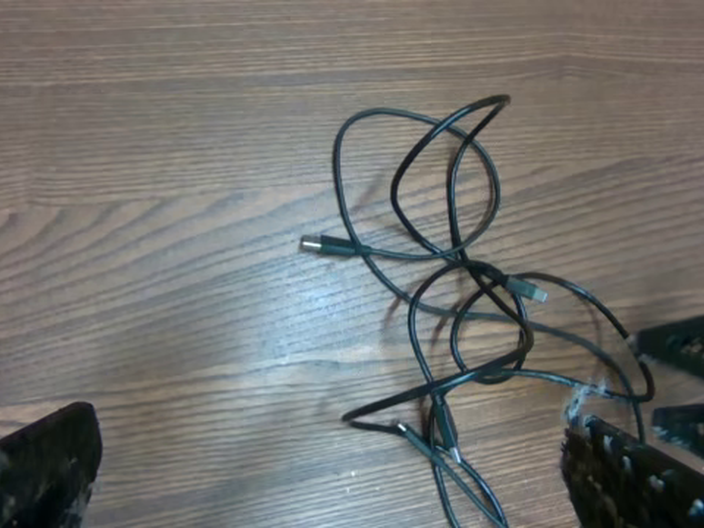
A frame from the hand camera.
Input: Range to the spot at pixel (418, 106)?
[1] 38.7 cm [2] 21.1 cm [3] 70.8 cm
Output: 1
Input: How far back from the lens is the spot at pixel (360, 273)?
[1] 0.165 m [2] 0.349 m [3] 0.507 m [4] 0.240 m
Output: 2
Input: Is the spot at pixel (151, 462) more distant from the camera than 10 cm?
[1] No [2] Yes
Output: 2
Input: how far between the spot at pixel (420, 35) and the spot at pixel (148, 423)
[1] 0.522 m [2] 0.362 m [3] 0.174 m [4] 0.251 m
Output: 2
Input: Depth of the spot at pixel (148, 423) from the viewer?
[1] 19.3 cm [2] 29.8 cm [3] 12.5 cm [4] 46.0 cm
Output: 2
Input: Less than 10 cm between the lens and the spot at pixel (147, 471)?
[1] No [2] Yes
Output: 1
